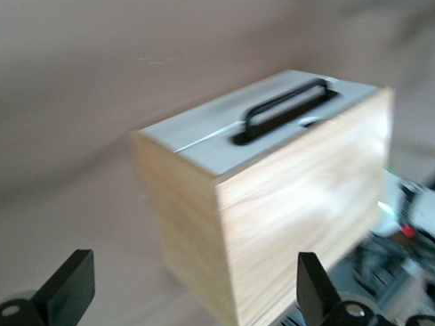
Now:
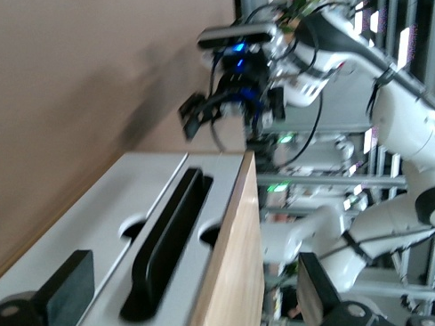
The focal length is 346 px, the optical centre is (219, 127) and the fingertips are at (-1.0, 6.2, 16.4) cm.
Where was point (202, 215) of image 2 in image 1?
[310, 111]
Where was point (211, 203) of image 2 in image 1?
[323, 107]
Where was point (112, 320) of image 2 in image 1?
[226, 140]
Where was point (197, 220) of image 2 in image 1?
[305, 113]
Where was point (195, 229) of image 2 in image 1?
[299, 117]
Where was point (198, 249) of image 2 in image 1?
[294, 127]
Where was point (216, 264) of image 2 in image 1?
[299, 136]
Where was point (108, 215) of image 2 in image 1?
[250, 100]
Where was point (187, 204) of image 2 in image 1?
[306, 104]
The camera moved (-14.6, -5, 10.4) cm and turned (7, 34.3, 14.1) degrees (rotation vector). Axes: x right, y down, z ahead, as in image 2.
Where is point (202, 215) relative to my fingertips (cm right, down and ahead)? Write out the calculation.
In image 1: (310, 111)
Lens distortion: small
With the camera's turn undone = (310, 111) rotated by (-7, -34.3, -14.1) degrees = (97, 159)
Disparity in x = 97 − 202 = -105 px
Pixels from centre = 97 − 219 = -122 px
Depth = (focal length × move right − pixels from centre × move ahead) / disparity = (346 × (-14.6) − (-122) × 10.4) / (-105) = (-5051.6 − (-1268.8)) / (-105) = -3782.8 / (-105) = 36.0 cm
Right of the camera = (x − centre x) × depth / focal length = (202 − 219) × 36.0 / 346 = -1.8 cm
Down from the camera = (y − centre y) × depth / focal length = (215 − 127) × 36.0 / 346 = 9.2 cm
Offset = (right, down, depth) − fingertips = (-1.8, 9.2, 36.0) − (-1.0, 6.2, 16.4) = (-0.8, 3.0, 19.6) cm
If I closed now, would that point be between the fingertips? no
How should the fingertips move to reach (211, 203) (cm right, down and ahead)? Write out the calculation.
In image 1: (323, 107)
Lens distortion: small
With the camera's turn undone = (323, 107) rotated by (-7, -34.3, -14.1) degrees = (109, 152)
Disparity in x = 109 − 211 = -102 px
Pixels from centre = 109 − 219 = -110 px
Depth = (focal length × move right − pixels from centre × move ahead) / disparity = (346 × (-14.6) − (-110) × 10.4) / (-102) = (-5051.6 − (-1144)) / (-102) = -3907.6 / (-102) = 38.3 cm
Right of the camera = (x − centre x) × depth / focal length = (211 − 219) × 38.3 / 346 = -0.9 cm
Down from the camera = (y − centre y) × depth / focal length = (203 − 127) × 38.3 / 346 = 8.4 cm
Offset = (right, down, depth) − fingertips = (-0.9, 8.4, 38.3) − (-1.0, 6.2, 16.4) = (0.1, 2.2, 21.9) cm
If I closed now, would that point be between the fingertips? no
